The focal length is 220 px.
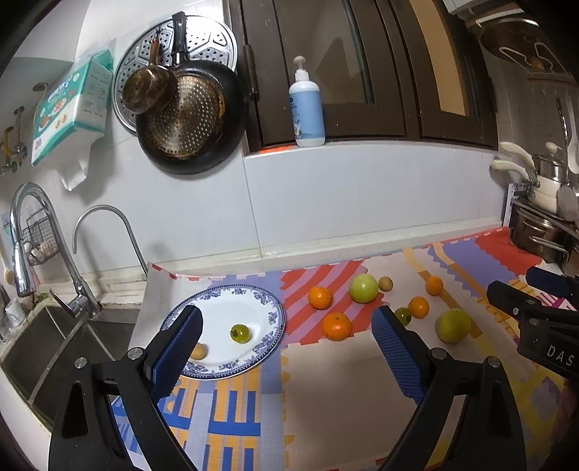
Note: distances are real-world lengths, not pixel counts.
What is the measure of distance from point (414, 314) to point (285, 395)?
0.219 meters

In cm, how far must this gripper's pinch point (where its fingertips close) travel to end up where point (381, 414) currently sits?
18.5

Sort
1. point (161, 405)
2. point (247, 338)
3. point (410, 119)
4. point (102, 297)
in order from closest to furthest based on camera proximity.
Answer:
point (161, 405) < point (247, 338) < point (410, 119) < point (102, 297)

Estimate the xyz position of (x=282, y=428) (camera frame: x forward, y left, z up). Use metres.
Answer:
(0.181, 0.004, -0.196)

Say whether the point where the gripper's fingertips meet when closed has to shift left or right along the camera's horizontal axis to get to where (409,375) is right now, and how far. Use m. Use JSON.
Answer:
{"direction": "right", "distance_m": 0.046}

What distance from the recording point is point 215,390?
9.15 inches

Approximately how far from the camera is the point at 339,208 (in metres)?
0.430

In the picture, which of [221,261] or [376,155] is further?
[221,261]

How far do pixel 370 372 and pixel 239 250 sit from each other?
342 mm

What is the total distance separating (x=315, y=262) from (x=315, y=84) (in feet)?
1.179

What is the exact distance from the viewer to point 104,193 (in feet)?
1.267

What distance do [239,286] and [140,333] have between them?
0.717 ft

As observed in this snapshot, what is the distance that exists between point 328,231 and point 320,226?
0.064ft

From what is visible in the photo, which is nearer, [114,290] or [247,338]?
[247,338]

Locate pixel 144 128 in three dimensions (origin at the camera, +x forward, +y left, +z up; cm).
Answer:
(30.2, 25.8, 21.6)

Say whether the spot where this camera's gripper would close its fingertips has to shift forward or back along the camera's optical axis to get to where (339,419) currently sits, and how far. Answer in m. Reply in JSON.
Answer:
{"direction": "forward", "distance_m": 0.052}

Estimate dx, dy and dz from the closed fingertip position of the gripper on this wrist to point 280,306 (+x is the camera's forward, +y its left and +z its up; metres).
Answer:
(0.227, 0.009, -0.064)

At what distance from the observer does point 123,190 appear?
1.274ft

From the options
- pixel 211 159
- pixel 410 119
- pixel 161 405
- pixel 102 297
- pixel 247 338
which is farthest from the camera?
pixel 102 297

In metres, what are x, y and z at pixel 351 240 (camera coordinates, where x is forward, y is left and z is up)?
(0.457, -0.138, 0.014)

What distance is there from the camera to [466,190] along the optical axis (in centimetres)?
41.2

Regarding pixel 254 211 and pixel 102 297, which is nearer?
pixel 254 211

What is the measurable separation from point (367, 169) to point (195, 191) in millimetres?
339

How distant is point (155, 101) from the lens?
263 millimetres

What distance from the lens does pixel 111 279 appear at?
47.7cm

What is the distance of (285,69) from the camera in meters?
0.362

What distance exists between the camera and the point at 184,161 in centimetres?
34.6
